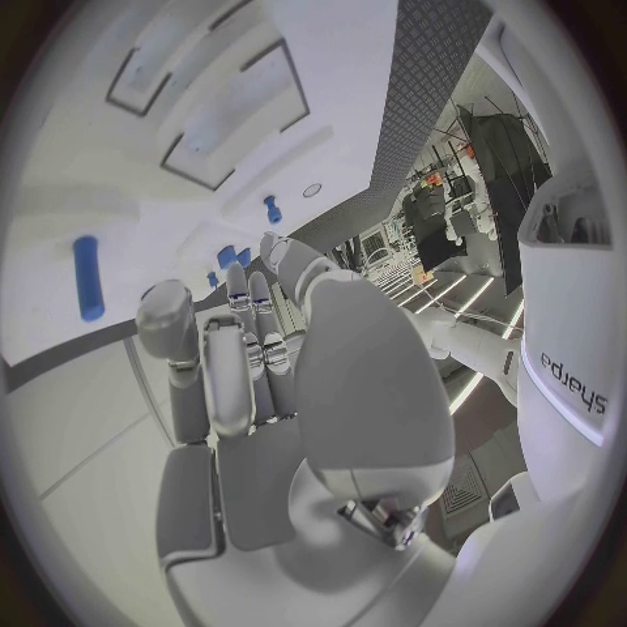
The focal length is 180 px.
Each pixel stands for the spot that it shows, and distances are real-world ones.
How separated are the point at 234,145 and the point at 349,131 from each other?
89mm

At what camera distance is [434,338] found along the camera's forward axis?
16.01 inches

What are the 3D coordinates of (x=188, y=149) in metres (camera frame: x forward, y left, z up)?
(0.063, 0.061, 0.068)

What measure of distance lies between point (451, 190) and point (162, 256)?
2440 millimetres

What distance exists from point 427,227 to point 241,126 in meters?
2.787

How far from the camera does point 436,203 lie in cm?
125.0

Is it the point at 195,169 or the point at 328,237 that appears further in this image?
the point at 328,237

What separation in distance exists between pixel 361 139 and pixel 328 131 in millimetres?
42

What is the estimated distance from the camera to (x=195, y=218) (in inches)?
4.63

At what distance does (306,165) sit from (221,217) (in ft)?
0.272

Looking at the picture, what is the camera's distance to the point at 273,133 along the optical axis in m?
0.083

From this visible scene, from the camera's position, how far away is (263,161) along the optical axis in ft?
0.336

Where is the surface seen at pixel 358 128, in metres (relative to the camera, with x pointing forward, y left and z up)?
(0.108, -0.041, 0.118)

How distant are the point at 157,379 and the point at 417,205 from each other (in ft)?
7.948

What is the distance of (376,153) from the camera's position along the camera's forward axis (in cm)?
16.2

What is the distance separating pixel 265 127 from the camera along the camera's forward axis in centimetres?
7.7

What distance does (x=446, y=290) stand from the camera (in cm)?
296.7

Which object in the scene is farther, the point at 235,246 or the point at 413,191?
the point at 413,191

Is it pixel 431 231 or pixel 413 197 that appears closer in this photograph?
pixel 413 197

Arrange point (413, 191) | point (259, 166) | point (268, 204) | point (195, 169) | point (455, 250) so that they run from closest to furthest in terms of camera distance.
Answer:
1. point (195, 169)
2. point (259, 166)
3. point (268, 204)
4. point (413, 191)
5. point (455, 250)

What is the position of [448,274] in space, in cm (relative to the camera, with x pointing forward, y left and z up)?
(301.3, -300.7, 64.5)

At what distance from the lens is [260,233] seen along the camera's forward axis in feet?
0.694

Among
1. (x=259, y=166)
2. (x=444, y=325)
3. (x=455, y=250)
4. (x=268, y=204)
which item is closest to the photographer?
(x=259, y=166)
